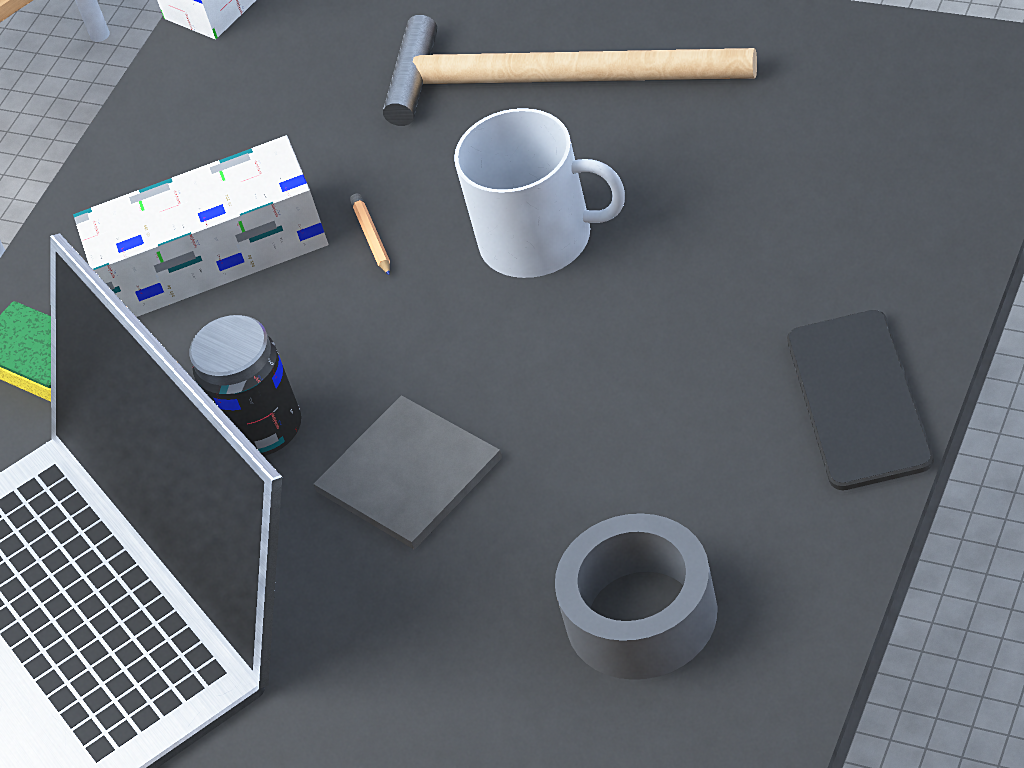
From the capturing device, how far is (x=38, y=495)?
198.3 cm

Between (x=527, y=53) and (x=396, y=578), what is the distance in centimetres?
53.1

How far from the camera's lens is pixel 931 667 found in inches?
106.02

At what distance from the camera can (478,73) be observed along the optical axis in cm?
219.3

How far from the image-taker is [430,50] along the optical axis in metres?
2.230

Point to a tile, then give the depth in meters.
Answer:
[408,471], 1.934 meters

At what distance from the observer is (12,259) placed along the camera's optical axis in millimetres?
2177

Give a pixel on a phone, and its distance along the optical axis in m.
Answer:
(859, 400), 1.901 m

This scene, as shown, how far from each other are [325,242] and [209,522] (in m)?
0.373

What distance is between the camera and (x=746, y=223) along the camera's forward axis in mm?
2048

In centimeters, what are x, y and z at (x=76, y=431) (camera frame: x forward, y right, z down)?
(197.1, -33.3, 3.6)

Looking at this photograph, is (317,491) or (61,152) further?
(61,152)

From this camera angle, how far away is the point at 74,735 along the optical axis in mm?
1830

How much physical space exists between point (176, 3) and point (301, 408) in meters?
0.489

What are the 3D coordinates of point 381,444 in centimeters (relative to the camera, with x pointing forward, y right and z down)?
(195.6, -9.9, 4.6)

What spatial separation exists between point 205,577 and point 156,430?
11.1 cm

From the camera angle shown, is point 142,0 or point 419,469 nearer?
point 419,469

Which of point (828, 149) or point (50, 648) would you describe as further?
point (828, 149)

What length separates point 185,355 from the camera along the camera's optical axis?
206.7 cm
